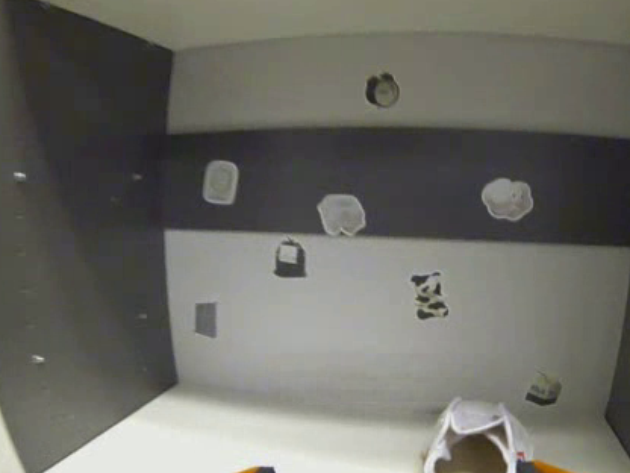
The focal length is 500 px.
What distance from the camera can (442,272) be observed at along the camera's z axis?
0.464 m

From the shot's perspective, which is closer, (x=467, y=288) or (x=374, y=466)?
(x=374, y=466)

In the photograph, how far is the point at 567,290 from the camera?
1.405 ft

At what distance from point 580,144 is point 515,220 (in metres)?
0.109

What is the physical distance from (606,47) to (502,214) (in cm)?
23.0

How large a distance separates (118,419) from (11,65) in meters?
0.381

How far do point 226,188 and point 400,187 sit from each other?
0.188m

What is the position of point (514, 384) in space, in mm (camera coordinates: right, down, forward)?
(201, 173, 449)

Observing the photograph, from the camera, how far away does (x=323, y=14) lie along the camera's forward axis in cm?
41.0

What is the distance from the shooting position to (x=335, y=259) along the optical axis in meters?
0.495

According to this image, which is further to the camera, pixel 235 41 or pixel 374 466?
pixel 235 41

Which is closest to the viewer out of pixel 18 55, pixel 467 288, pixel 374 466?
pixel 18 55

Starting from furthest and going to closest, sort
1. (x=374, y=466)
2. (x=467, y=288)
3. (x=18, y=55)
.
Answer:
(x=467, y=288) > (x=374, y=466) > (x=18, y=55)

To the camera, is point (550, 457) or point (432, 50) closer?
point (550, 457)

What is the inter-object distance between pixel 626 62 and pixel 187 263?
533 millimetres

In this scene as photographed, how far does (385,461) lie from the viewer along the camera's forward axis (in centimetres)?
38.1

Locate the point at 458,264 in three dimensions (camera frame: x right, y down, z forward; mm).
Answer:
(139, 31, 460)

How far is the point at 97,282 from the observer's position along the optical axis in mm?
427

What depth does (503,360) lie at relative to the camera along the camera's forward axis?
0.451 metres

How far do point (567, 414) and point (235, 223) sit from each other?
0.428 meters

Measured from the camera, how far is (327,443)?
16.49 inches

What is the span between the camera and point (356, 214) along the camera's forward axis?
0.485m

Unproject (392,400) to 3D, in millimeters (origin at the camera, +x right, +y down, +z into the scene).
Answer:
(79, 199, 488)
